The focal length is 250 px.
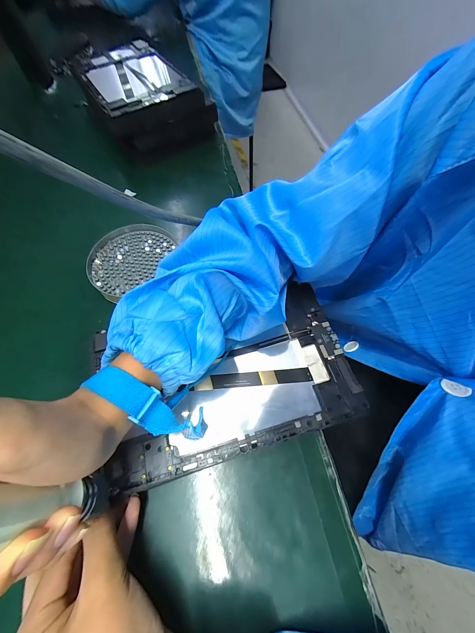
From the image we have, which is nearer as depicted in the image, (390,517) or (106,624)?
(106,624)

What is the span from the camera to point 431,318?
0.689 ft

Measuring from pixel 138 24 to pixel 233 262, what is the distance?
110.3cm

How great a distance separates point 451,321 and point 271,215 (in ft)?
0.573

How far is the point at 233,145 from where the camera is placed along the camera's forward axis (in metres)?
1.607

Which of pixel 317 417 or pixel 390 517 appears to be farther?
pixel 390 517

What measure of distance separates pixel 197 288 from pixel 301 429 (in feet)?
0.500

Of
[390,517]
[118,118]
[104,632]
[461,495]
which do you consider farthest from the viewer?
[118,118]

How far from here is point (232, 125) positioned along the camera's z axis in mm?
1044

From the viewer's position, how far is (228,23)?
797 mm

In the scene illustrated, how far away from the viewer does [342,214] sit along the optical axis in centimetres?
19.9

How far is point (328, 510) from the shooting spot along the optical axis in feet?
0.708

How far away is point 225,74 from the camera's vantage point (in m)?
0.872

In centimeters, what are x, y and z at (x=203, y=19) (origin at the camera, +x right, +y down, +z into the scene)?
(-10.9, -95.5, 80.7)

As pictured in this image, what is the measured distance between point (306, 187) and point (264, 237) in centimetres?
5.4

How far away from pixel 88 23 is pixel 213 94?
0.445 meters

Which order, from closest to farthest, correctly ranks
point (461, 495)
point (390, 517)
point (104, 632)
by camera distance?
point (104, 632)
point (461, 495)
point (390, 517)

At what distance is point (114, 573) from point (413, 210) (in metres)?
0.329

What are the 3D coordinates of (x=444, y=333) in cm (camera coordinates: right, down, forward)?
(16.8, 1.4, 20.3)

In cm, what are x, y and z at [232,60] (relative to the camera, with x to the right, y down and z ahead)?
(-1.6, -86.8, 85.1)

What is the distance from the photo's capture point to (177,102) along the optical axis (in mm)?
392

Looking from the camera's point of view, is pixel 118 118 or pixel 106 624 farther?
pixel 118 118

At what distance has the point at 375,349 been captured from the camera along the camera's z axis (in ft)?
1.008
